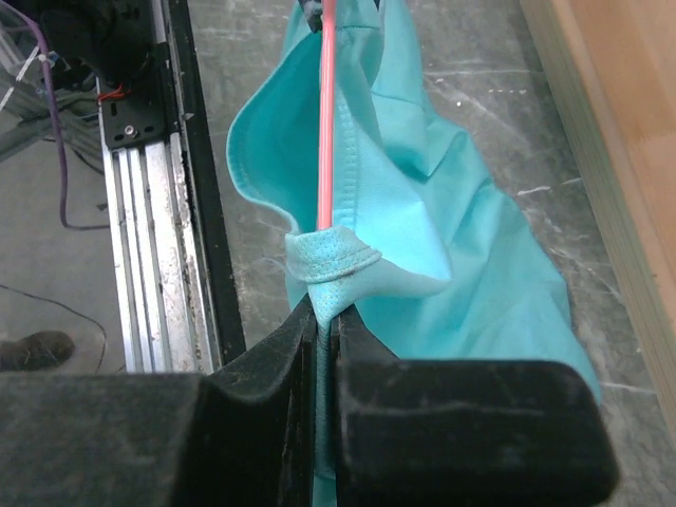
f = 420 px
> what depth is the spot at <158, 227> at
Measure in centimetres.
43.3 cm
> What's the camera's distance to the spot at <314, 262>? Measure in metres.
0.126 m
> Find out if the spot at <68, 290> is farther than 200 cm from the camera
no
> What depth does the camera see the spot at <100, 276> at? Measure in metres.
0.982 m
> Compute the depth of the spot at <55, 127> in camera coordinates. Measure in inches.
19.5 in
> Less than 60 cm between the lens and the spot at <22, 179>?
no
